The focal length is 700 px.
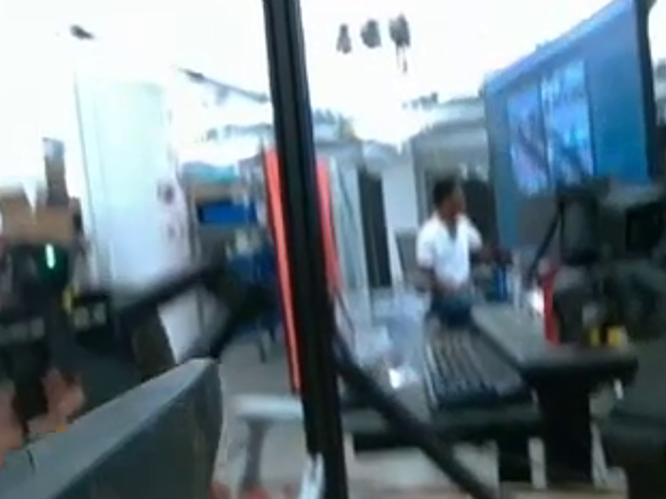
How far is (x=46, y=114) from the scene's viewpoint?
463.8cm

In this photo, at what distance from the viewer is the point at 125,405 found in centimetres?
8.7

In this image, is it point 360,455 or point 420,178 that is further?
point 420,178

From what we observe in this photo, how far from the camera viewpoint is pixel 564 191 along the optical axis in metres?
0.63

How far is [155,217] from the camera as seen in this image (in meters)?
5.16

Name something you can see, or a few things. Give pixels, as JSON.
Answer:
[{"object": "person", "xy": [446, 236]}]

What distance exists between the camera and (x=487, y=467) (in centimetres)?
106.8

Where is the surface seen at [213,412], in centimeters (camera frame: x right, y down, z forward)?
(-1.7, 2.3, 10.1)

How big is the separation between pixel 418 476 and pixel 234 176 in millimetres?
4715

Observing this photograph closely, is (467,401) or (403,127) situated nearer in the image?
(467,401)

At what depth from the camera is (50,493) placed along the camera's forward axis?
0.215 feet

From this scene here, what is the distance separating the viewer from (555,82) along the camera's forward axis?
1.27 metres

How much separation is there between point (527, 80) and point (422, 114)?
3391 mm

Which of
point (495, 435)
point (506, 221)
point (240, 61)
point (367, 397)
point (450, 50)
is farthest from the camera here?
point (240, 61)

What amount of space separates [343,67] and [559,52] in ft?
12.07

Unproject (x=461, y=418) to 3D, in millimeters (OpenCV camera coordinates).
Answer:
(206, 270, 1085)

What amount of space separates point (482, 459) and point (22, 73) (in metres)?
4.31

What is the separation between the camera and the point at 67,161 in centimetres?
470.3
